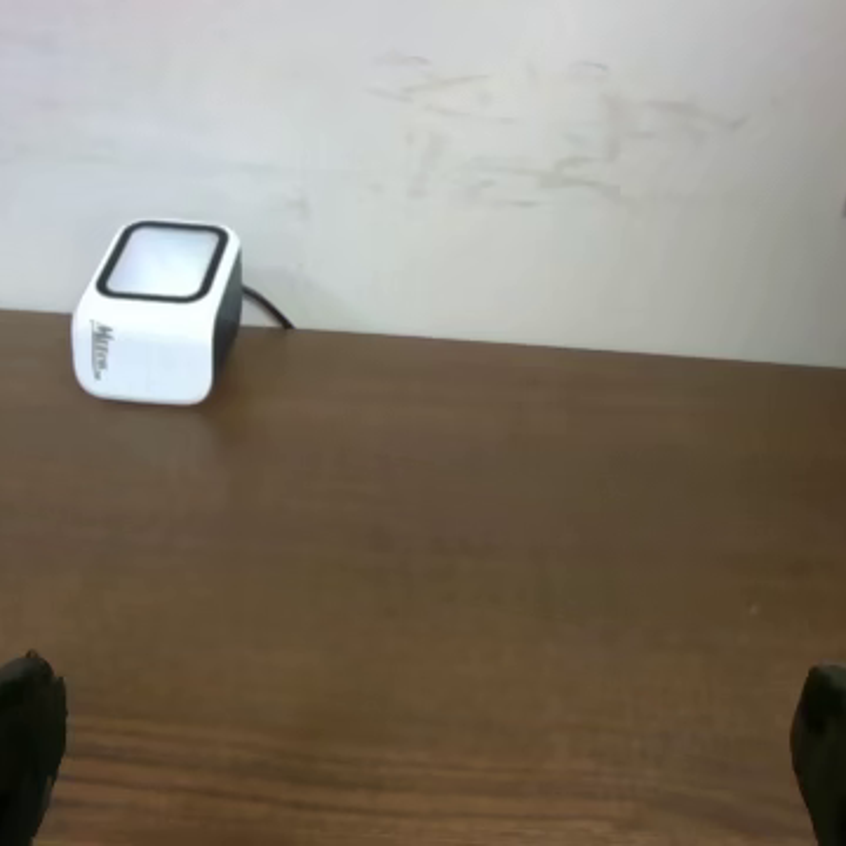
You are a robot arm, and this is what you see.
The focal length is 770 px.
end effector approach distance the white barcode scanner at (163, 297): 0.406 m
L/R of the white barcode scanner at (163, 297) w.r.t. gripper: left
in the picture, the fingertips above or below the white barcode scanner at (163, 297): below
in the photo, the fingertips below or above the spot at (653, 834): above
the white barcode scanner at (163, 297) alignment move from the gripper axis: 0.172 m left, 0.060 m down
